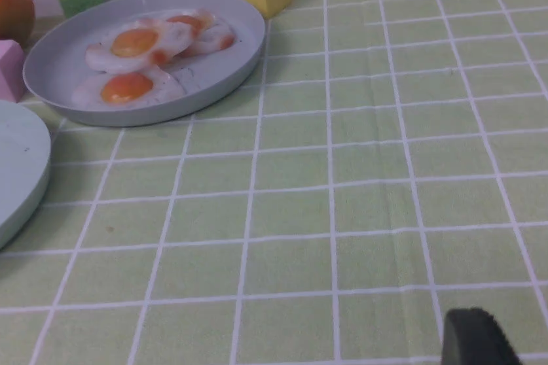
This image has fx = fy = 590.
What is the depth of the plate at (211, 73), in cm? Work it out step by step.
True size ≈ 18.2 cm
Opposite edges: (26, 85), (264, 33)
Size in pixels = sqrt((264 - 26)^2 + (85 - 33)^2) = 244 px
Depth = focal length * true size / size in pixels = 590 * 18.2 / 244 = 44.0 cm
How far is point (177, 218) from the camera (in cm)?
34.4
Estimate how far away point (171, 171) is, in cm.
37.6
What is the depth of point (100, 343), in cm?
28.6
